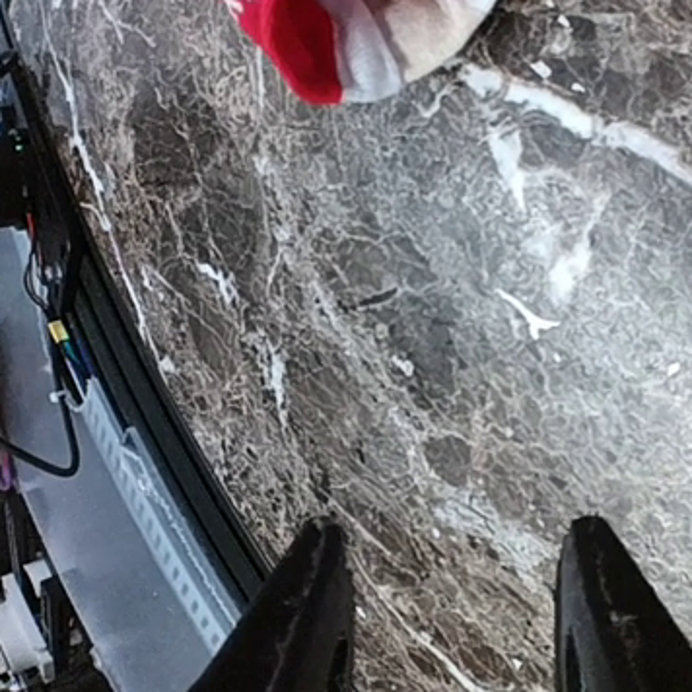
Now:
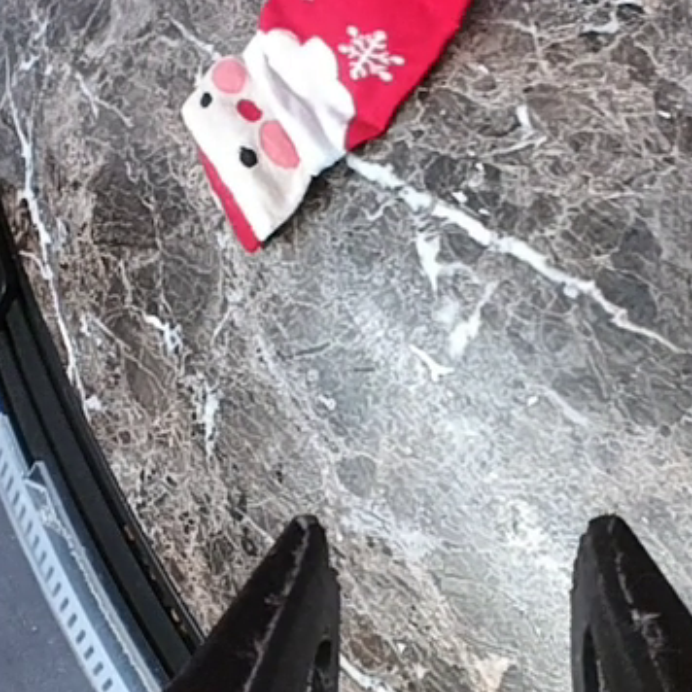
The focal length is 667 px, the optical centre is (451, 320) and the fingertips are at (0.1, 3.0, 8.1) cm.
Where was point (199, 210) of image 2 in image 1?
[231, 132]
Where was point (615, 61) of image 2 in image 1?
out of view
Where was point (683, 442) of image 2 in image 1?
out of view
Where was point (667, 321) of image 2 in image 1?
out of view
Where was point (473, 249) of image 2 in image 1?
[569, 146]
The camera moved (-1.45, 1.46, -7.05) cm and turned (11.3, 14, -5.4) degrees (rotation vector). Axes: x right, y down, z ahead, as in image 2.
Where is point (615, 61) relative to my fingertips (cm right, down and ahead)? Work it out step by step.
Match in image 1: out of view, so can't triangulate
Depth by eye ≈ 19.5 cm
Right of the camera ≈ 5.2 cm
Down from the camera ≈ -8.2 cm
From the fingertips = (right, down, depth) - fingertips = (5.2, -8.2, 19.5) - (0.1, 3.0, 8.1) = (5.1, -11.2, 11.4) cm
If I closed now, would that point be between the fingertips? no
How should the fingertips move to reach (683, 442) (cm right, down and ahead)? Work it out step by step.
Match in image 1: out of view, so can't triangulate
Depth by eye ≈ 18.4 cm
Right of the camera ≈ 6.8 cm
Down from the camera ≈ 3.5 cm
From the fingertips = (right, down, depth) - fingertips = (6.8, 3.5, 18.4) - (0.1, 3.0, 8.1) = (6.7, 0.5, 10.3) cm
If I closed now, would that point be between the fingertips? no
